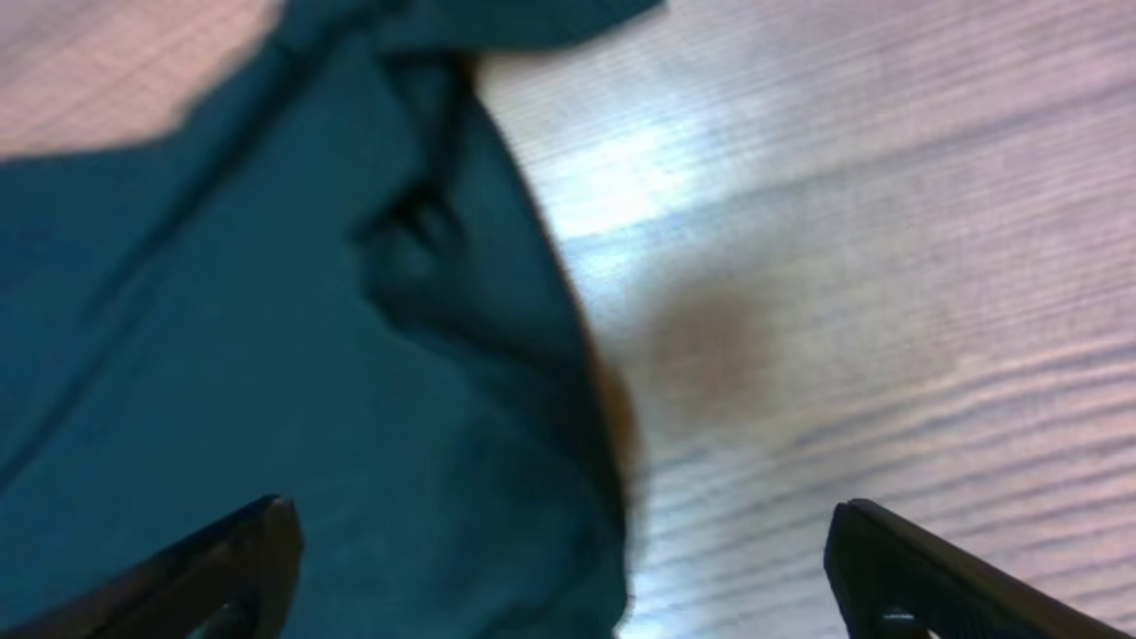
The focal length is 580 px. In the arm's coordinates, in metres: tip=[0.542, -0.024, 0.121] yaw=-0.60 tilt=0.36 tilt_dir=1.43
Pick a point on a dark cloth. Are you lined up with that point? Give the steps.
Dark cloth: pixel (290, 325)
Going straight down, the gripper lands at: (620, 373)
Error right in the image ≈ -0.140 m
Error up in the image ≈ 0.015 m
Image right, in the arm's axes = (cos(yaw), sin(yaw)) = (cos(-0.60), sin(-0.60)) = (0.825, -0.565)
Image up, in the arm's axes = (-sin(yaw), cos(yaw)) = (0.565, 0.825)
Move = error right × image right + error up × image up = -0.140 × (0.825, -0.565) + 0.015 × (0.565, 0.825) = (-0.107, 0.091) m
Goal = tip + move = (0.542, -0.024) + (-0.107, 0.091) = (0.435, 0.067) m
Distance to move = √((-0.107)² + 0.091²) = 0.140 m
Lined up (within 0.02 m)? 0.140 ≥ 0.02, so no
